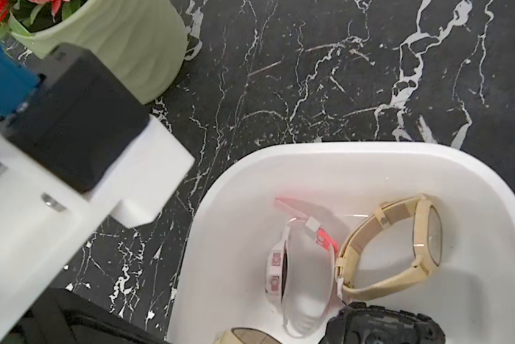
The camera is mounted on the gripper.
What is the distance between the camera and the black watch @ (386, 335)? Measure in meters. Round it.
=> 0.20 m
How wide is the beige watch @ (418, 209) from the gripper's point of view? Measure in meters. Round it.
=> 0.06 m
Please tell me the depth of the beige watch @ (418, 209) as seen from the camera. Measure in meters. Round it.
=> 0.23 m
